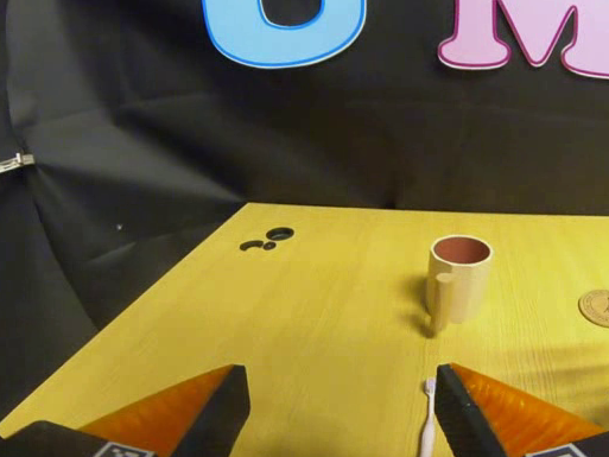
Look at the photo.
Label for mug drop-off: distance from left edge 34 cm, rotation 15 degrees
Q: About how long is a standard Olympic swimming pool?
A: A standard Olympic swimming pool is 50 metres long.
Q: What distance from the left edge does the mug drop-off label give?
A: 34 cm
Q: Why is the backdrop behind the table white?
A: It isn't white, it's black.
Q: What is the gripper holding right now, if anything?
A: Nothing, it's empty.
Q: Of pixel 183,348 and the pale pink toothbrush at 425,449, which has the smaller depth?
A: The pale pink toothbrush at 425,449.
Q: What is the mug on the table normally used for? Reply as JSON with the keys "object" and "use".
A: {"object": "mug", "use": "holding drinks"}
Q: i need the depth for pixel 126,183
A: 77.7 cm.
